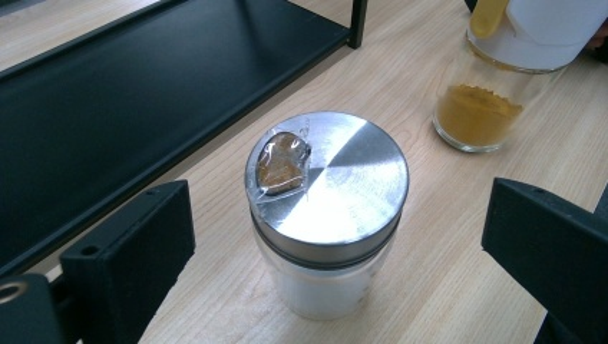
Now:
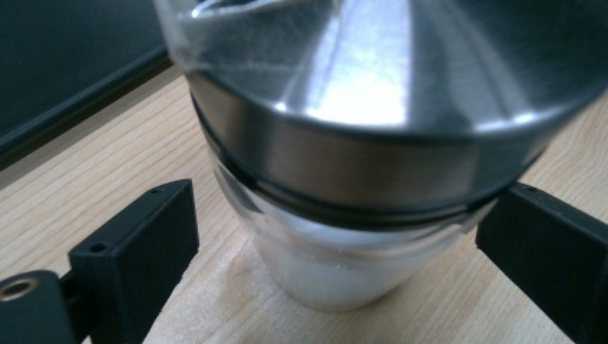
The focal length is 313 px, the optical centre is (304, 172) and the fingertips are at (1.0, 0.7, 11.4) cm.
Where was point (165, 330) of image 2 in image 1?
[210, 335]
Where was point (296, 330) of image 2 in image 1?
[297, 334]
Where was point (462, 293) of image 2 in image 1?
[407, 307]
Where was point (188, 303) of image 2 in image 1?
[225, 317]
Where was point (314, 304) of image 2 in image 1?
[309, 315]
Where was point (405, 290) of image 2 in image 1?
[369, 306]
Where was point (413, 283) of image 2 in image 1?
[375, 301]
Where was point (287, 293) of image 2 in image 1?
[290, 308]
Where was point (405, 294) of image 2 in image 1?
[369, 309]
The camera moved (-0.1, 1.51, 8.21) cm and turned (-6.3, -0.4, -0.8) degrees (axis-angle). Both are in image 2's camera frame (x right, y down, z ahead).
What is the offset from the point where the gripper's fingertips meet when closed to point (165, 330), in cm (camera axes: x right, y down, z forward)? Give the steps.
Match in image 1: (210, 335)
Lens distortion: small
With the camera's turn undone = (210, 335) rotated by (6.3, 0.4, 0.8) degrees = (215, 292)
Parallax in x = 215 - 165 = 50 px
Pixels from centre = 215 - 304 = -89 px
Depth = (focal length * move right - pixels from centre * move ahead) / parallax = (313 * (-0.1) - (-89) * 8.21) / 50 = (-31.3 - (-730.69)) / 50 = 699.39 / 50 = 14.0 cm
Right of the camera ≈ -6.3 cm
Down from the camera ≈ 7.2 cm
Offset = (right, down, depth) - fingertips = (-6.3, 7.2, 14.0) - (1.0, 0.7, 11.4) = (-7.3, 6.5, 2.6) cm
Between the fingers? no
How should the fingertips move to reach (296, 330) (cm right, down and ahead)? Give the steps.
Match in image 1: (297, 334)
Lens distortion: small
With the camera's turn undone = (297, 334) rotated by (6.3, 0.4, 0.8) degrees = (298, 292)
Parallax in y = 292 - 330 = -38 px
Pixels from centre = 292 - 172 = 120 px
Depth = (focal length * move down - pixels from centre * move ahead) / parallax = (313 * 1.51 - 120 * 8.21) / (-38) = (472.63 - 985.2) / (-38) = -512.57 / (-38) = 13.5 cm
Right of the camera = (x - centre x) * depth / focal length = (296 - 304) * 13.5 / 313 = -0.3 cm
Down from the camera = (y - centre y) * depth / focal length = (330 - 172) * 13.5 / 313 = 6.8 cm
Offset = (right, down, depth) - fingertips = (-0.3, 6.8, 13.5) - (1.0, 0.7, 11.4) = (-1.3, 6.1, 2.1) cm
Between the fingers? no
